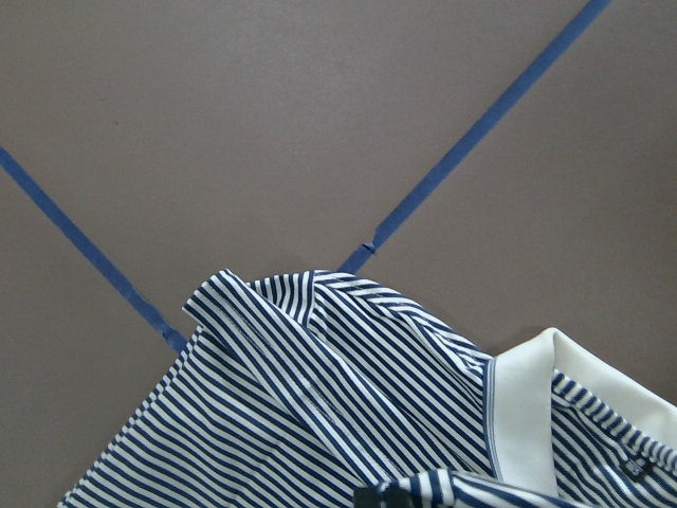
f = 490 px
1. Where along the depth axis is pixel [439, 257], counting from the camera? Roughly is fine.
298 millimetres.
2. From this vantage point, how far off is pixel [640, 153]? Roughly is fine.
294 millimetres.
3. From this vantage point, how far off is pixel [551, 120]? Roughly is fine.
302 millimetres.
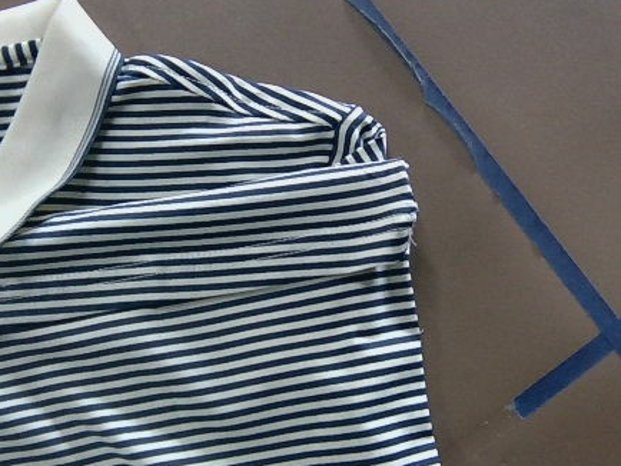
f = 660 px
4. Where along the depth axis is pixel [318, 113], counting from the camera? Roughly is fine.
312 millimetres.
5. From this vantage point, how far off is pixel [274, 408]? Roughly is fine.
297 millimetres.
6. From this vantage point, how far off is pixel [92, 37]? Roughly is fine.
316 millimetres.
